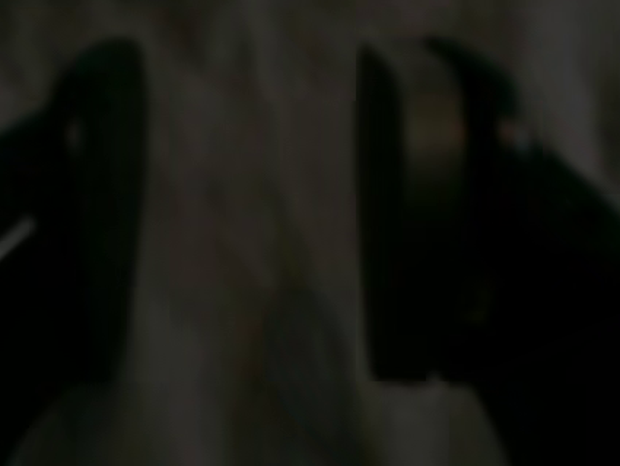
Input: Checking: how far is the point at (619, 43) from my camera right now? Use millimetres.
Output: Estimated at 158 millimetres.
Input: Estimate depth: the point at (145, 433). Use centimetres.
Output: It's about 16.3 centimetres away.
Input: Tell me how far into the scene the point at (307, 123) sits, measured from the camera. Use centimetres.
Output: The camera is 15.9 centimetres from the point at (307, 123).
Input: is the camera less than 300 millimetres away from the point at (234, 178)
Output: Yes.
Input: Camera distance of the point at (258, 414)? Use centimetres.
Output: 16.2 centimetres from the camera.
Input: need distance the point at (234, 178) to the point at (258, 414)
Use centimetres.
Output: I get 4.7 centimetres.
